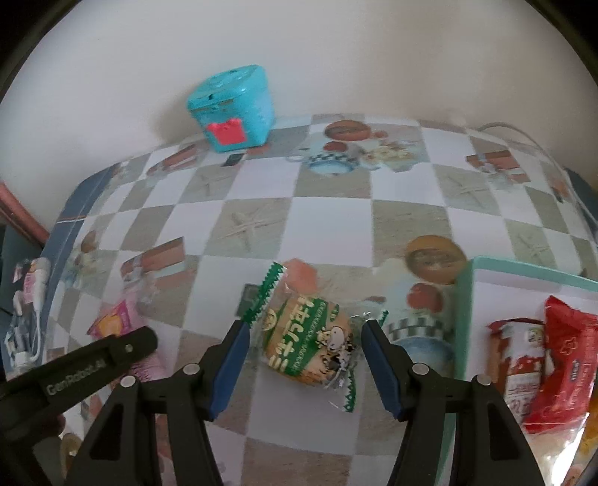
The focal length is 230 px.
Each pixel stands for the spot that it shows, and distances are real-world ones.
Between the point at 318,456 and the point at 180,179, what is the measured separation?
0.294m

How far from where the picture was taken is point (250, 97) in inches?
6.95

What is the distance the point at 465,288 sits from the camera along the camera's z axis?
0.353 ft

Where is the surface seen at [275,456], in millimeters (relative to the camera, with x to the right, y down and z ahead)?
(-17, 115, 100)

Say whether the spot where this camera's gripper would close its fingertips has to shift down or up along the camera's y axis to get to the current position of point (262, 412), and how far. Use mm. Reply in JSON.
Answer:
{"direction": "down", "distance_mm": 52}

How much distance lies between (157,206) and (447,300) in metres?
0.288

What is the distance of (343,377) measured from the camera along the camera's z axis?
0.368 ft

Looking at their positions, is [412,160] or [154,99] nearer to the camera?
[412,160]

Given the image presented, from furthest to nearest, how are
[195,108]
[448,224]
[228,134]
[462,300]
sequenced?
[228,134] > [195,108] > [448,224] > [462,300]

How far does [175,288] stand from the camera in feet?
0.535

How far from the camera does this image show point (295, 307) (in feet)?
0.393

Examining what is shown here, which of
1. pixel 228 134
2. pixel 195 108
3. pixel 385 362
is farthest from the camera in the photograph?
pixel 228 134

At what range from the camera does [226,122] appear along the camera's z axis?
0.641 feet

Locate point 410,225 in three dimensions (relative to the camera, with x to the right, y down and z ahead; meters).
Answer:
(0.080, -0.028, 0.157)

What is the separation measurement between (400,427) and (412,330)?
0.060 m

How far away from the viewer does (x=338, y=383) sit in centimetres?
11.1

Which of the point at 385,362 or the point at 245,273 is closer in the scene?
the point at 385,362

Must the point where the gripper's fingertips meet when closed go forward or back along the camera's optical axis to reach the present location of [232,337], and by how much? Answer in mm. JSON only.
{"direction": "back", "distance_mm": 38}

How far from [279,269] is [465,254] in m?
0.136

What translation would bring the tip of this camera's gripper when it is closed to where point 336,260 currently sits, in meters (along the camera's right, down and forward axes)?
(0.021, -0.039, 0.024)

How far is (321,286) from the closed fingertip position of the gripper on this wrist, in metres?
0.030

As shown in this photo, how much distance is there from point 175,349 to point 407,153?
26.7cm

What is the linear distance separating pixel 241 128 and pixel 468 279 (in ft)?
0.787

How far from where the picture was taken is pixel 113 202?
0.821 ft

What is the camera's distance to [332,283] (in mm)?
146

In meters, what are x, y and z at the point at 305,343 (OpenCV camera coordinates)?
(0.001, 0.040, 0.110)

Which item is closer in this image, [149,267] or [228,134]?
[149,267]
